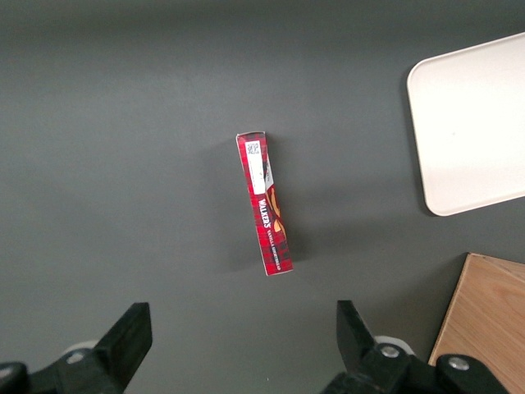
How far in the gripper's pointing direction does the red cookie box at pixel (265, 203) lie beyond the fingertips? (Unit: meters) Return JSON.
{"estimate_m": 0.293}
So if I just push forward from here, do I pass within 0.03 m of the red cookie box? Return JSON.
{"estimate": true}
